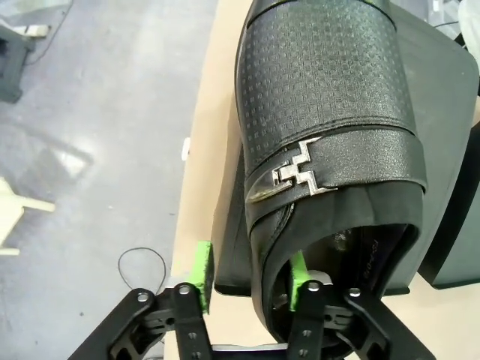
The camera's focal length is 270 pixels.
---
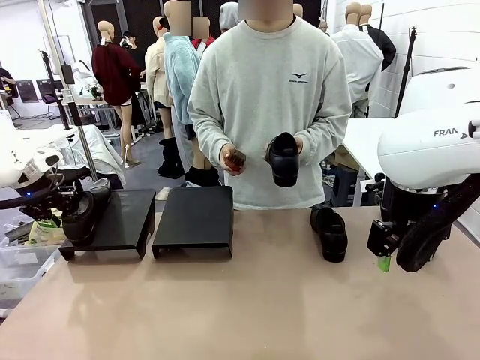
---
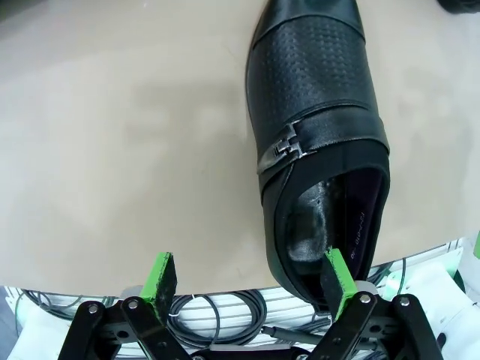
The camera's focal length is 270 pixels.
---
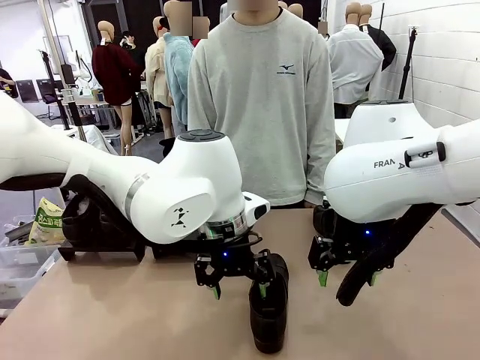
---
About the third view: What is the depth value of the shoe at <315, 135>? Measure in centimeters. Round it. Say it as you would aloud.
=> fifteen centimetres
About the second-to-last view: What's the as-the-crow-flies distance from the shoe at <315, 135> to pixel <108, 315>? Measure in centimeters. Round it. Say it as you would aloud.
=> thirteen centimetres
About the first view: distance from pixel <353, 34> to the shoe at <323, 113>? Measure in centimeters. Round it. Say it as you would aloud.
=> five centimetres
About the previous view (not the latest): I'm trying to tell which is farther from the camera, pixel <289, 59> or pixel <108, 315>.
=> pixel <289, 59>
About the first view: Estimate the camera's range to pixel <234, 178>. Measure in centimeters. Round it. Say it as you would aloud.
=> nineteen centimetres
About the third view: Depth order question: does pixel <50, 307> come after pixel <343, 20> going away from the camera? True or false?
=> true
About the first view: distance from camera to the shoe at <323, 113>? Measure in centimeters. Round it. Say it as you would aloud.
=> eleven centimetres
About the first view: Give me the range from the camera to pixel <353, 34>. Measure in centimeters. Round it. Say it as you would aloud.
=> eleven centimetres
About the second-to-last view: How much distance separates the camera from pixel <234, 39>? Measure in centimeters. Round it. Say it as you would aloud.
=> twenty centimetres
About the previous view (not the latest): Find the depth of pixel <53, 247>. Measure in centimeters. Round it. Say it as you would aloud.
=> twenty-four centimetres
